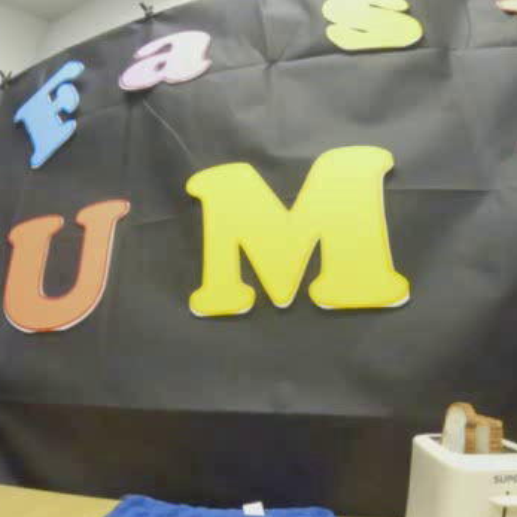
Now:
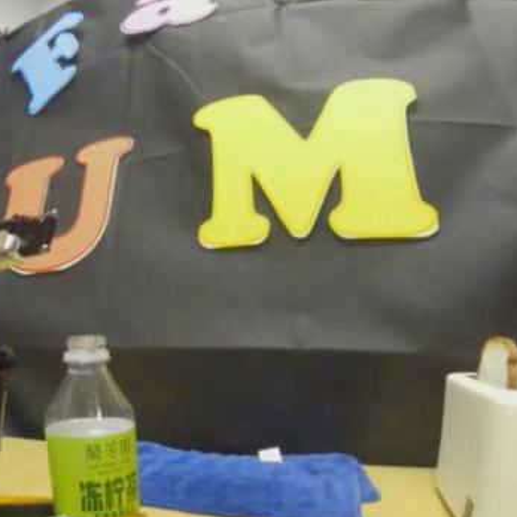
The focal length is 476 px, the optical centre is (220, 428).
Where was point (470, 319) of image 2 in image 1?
[436, 384]
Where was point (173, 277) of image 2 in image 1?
[166, 343]
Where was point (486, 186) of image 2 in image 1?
[455, 254]
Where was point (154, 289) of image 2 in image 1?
[148, 353]
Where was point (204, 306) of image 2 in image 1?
[194, 369]
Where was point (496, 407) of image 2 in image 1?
[450, 470]
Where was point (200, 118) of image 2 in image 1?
[192, 185]
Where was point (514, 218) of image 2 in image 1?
[480, 285]
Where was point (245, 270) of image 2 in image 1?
[232, 337]
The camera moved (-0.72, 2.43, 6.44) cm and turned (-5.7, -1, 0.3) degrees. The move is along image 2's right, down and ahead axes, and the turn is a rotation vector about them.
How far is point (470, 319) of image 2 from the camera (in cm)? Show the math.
Match in image 1: (436, 384)
Lens distortion: too large to triangulate
Depth ≈ 53.9 cm
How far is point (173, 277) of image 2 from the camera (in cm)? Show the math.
Match in image 1: (166, 343)
Lens distortion: too large to triangulate
Depth ≈ 72.3 cm
